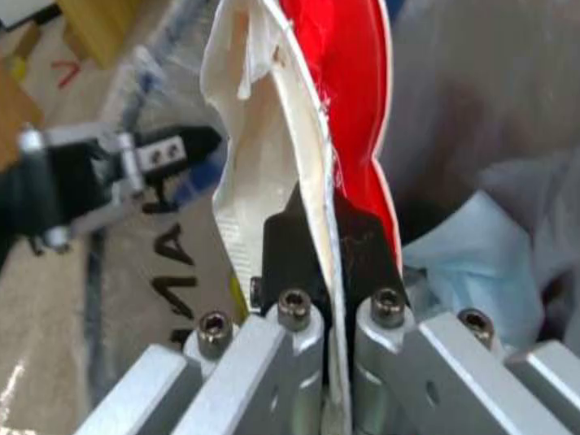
the point at (52, 355) depth value (inches): 31.8
the point at (10, 10) depth from viewpoint (inches): 75.1
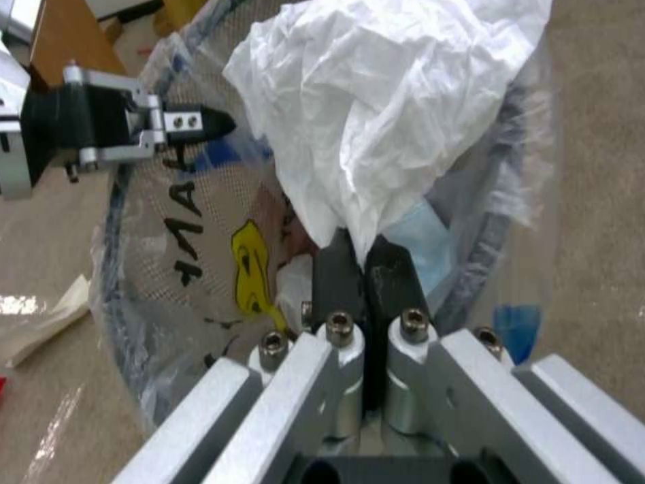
the point at (95, 366) depth value (inches): 28.7
the point at (613, 188) depth from viewpoint (inches): 21.5
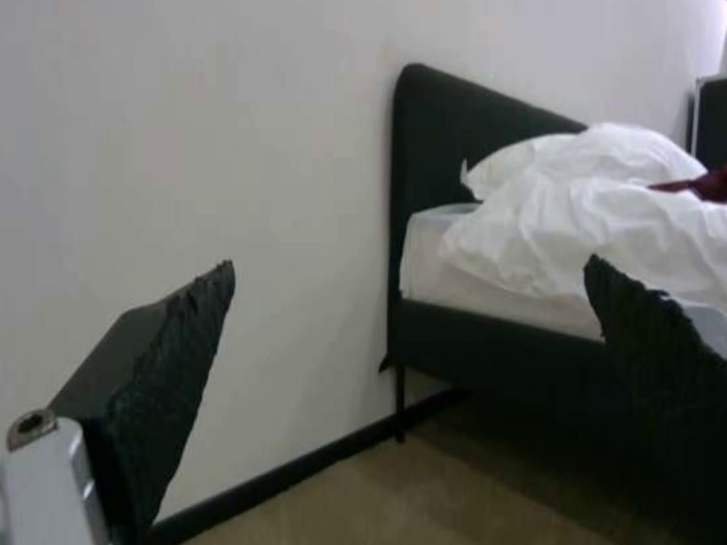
the point at (539, 6) depth value (inches): 64.8
the point at (207, 259) depth from viewpoint (inches): 35.1
